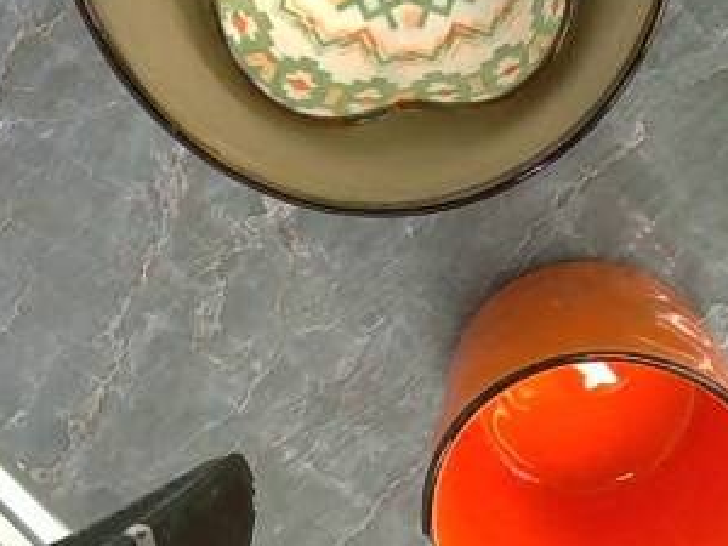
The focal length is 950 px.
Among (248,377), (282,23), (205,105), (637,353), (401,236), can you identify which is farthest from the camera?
(248,377)

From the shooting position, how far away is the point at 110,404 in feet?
1.06

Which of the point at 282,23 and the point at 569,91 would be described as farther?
the point at 282,23

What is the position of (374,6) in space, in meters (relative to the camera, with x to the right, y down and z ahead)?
(0.004, -0.068, 0.254)

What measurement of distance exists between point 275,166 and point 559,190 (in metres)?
0.10

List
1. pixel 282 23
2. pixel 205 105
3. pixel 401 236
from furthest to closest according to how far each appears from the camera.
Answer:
pixel 401 236 > pixel 282 23 > pixel 205 105

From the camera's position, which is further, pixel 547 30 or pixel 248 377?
pixel 248 377

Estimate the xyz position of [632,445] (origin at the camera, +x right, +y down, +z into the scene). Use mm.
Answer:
(85, 55, 293)

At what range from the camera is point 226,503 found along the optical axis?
0.14m

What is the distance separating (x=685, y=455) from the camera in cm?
27.9

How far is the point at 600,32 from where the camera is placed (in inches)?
8.39

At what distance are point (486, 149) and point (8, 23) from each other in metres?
0.15

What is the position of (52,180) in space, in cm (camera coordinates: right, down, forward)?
(-9.0, -2.6, 30.2)

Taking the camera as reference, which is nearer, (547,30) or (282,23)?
(547,30)

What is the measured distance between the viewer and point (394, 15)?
0.25 meters

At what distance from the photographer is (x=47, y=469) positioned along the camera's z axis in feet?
1.09

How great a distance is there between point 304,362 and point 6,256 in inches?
3.72

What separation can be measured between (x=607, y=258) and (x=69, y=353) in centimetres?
17.2

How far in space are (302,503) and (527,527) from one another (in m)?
0.09

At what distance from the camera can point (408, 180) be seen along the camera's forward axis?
22.4 cm

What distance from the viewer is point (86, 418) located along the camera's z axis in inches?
12.83

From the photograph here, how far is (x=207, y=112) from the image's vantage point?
22.7 centimetres

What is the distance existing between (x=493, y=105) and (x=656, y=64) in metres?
0.07
